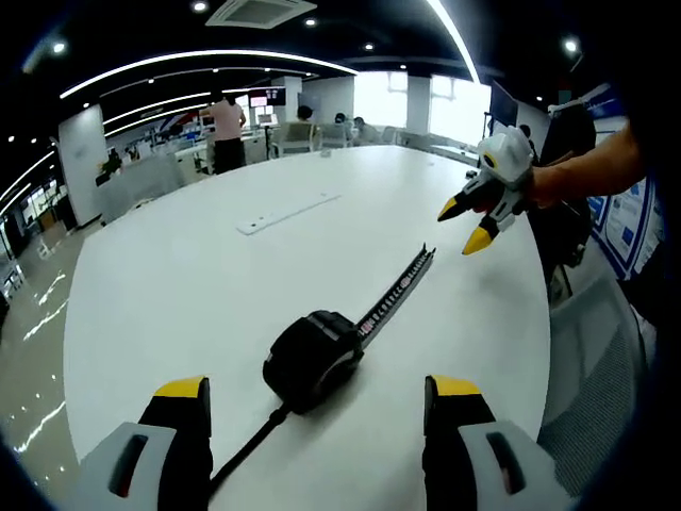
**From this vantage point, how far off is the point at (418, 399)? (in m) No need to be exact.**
0.19 metres.

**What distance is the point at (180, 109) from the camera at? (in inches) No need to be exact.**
155 inches.

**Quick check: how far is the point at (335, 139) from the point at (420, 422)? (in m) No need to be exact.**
4.21 metres.

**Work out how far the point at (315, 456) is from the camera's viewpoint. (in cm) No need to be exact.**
15 centimetres.

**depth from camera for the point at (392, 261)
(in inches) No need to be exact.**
14 inches.

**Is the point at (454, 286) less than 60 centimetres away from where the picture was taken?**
Yep.

